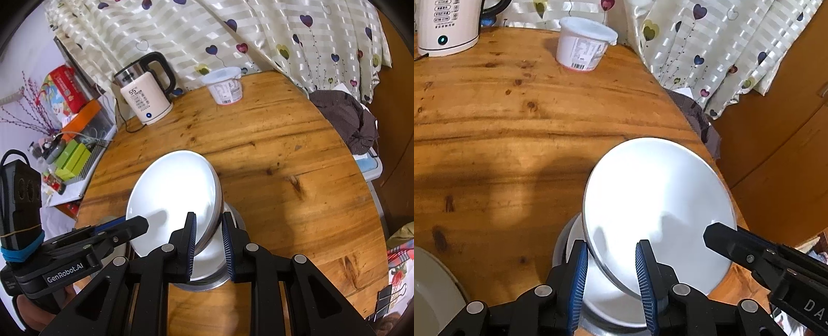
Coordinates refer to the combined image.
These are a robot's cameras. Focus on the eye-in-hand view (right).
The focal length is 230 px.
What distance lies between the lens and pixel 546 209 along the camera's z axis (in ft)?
0.745

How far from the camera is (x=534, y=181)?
0.787 ft

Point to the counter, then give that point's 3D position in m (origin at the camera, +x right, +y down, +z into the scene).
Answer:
[463, 133], at (-0.196, -0.048, 0.233)

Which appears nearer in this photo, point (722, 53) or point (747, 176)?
point (722, 53)

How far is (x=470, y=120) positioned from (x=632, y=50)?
0.545m

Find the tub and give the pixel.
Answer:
(583,44)

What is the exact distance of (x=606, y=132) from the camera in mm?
341

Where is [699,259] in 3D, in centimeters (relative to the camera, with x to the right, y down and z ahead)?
(5.9, 6.6, 15.1)

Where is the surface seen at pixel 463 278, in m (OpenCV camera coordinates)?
(-0.139, 0.095, 0.148)

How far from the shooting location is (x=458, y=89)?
0.890 ft

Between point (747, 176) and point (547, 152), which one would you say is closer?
point (547, 152)

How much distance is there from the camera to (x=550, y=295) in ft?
0.235

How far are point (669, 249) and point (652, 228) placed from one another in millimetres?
22

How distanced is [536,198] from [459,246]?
0.097m

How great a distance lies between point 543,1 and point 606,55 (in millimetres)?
246

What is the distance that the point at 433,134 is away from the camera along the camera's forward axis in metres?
0.212

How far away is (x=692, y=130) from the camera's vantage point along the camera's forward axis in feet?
1.520

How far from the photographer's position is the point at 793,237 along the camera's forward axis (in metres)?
0.748

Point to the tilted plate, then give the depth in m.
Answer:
(659,207), 0.175 m

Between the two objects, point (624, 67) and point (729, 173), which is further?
point (729, 173)
